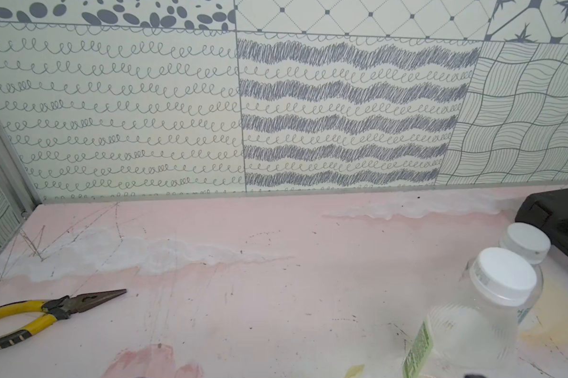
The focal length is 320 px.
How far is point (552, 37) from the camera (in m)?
0.563
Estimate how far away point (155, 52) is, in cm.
48.7
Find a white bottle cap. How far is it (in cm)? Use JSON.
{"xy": [502, 275], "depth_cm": 22.5}
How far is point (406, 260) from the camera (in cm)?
51.7
